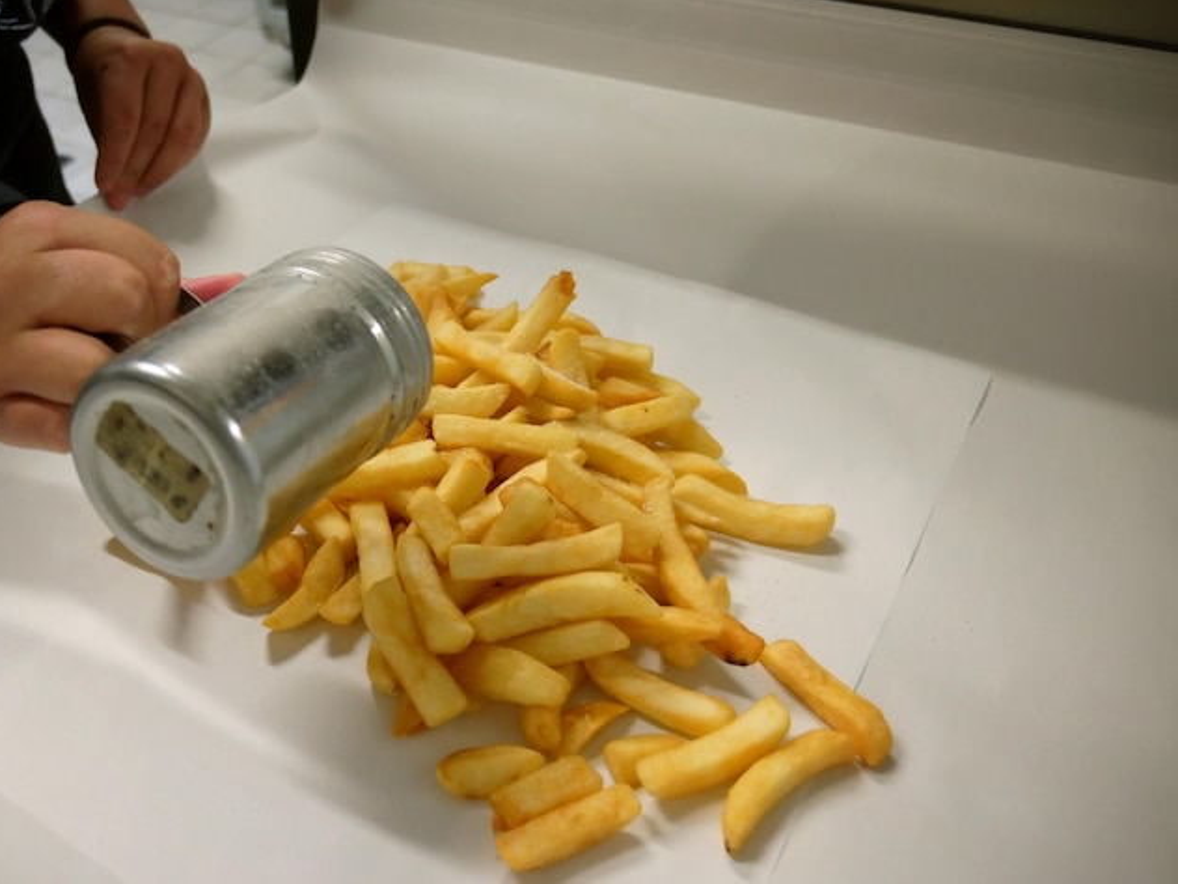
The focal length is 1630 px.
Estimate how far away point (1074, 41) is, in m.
0.846
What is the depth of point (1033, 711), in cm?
64.0
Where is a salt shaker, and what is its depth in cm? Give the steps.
Position in the image: (250, 411)
Edges: (101, 515), (407, 295)
Size in pixels = sqrt((407 - 101)**2 + (515 - 295)**2) = 377 px
True size ~ 12.2 cm
Depth = focal length * true size / size in pixels = 1630 * 12.2 / 377 = 52.7 cm
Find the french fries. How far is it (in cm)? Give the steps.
Position in the image: (563, 582)
Edges: (396, 263), (753, 828)
Size in pixels = sqrt((753 - 396)**2 + (828 - 263)**2) = 668 px
True size ~ 27.1 cm
Depth = focal length * true size / size in pixels = 1630 * 27.1 / 668 = 66.1 cm
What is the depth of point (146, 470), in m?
0.529
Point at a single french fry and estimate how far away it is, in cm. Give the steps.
Position in the image: (560, 605)
Edges: (468, 618), (643, 592)
Size in pixels = sqrt((643 - 468)**2 + (618 - 592)**2) = 177 px
True size ~ 6.9 cm
Depth = focal length * true size / size in pixels = 1630 * 6.9 / 177 = 63.5 cm
